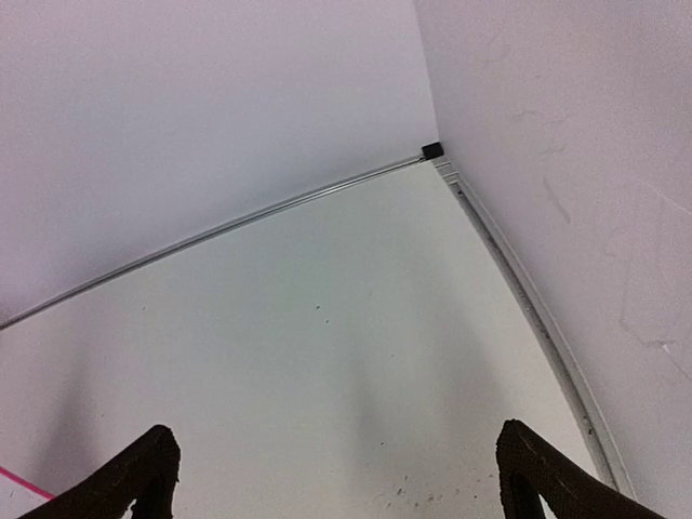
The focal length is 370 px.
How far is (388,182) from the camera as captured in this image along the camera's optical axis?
0.51 metres

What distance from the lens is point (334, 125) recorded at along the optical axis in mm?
521

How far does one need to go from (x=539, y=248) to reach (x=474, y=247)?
0.08 meters

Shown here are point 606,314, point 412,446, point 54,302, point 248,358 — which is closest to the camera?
point 606,314

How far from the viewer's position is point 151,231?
613 mm

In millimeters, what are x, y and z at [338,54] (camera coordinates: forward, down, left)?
(444, -273, -1)

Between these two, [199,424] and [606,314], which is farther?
[199,424]

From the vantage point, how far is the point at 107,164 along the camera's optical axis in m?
0.51

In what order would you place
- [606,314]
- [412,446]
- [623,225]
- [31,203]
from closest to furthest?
1. [623,225]
2. [606,314]
3. [412,446]
4. [31,203]

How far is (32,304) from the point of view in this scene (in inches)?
27.07

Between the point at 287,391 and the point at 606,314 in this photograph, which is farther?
the point at 287,391

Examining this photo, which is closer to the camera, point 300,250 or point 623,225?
point 623,225

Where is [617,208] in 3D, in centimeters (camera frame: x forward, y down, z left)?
(20.4, -3.6, -19.1)

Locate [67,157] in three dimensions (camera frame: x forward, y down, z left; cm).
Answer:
(47.9, -16.7, 44.0)

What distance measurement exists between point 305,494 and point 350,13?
0.53 metres

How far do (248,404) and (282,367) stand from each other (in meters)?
0.05

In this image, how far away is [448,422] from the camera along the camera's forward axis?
284 mm

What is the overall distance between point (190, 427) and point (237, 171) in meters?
0.38

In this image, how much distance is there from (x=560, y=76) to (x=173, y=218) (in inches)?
23.40

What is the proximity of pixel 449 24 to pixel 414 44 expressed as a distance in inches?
3.08

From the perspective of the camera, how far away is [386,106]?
0.51m

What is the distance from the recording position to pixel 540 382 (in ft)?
0.91

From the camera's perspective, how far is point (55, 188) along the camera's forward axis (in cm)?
51.3
